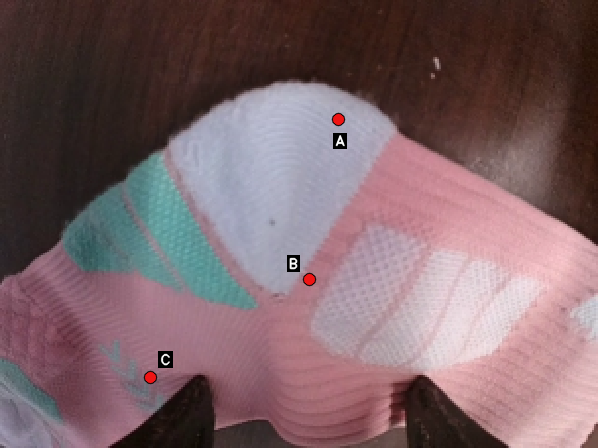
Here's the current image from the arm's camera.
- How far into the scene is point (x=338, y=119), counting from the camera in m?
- 0.071 meters
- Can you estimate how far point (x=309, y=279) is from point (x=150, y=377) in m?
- 0.068 meters
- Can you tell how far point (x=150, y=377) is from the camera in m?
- 0.093 meters
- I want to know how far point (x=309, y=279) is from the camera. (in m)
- 0.083 meters
